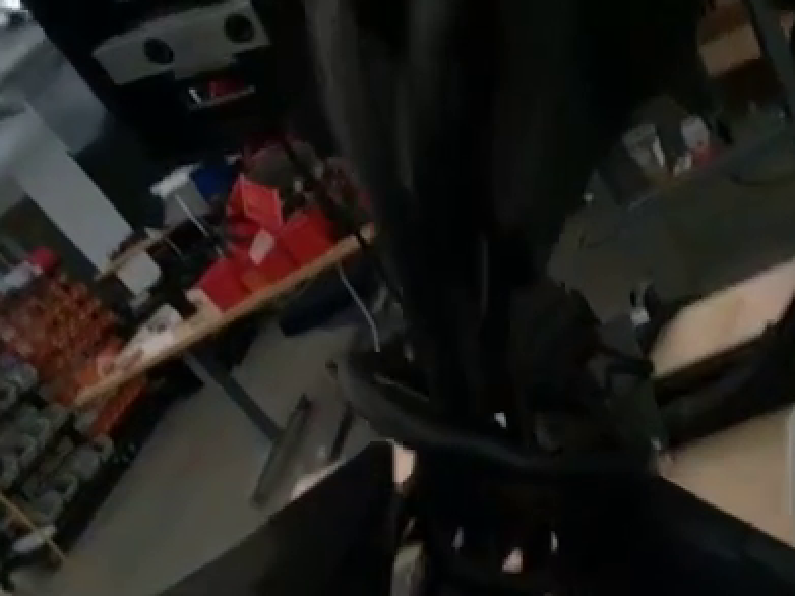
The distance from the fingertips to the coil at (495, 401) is 22 mm.
